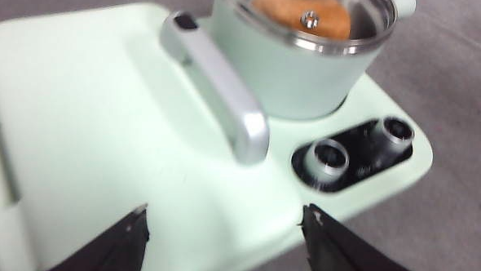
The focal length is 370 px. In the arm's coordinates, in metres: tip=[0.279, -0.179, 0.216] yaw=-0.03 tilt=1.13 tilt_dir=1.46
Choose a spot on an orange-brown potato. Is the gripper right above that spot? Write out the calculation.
Orange-brown potato: pixel (301, 11)
Spot straight below the gripper: below the picture
Offset right in the picture ≈ 0.069 m
Offset up in the picture ≈ 0.221 m
Picture right, in the arm's axes = (cos(yaw), sin(yaw)) = (cos(-0.03), sin(-0.03)) = (1.000, -0.030)
Picture up, in the arm's axes = (-sin(yaw), cos(yaw)) = (0.030, 1.000)
Move = offset right × picture right + offset up × picture up = 0.069 × (1.000, -0.030) + 0.221 × (0.030, 1.000) = (0.076, 0.219) m
New position = tip + move = (0.279, -0.179) + (0.076, 0.219) = (0.355, 0.040) m
Length of the move = √(0.076² + 0.219²) = 0.232 m
Lined up (within 0.02 m)? 0.232 ≥ 0.02, so no
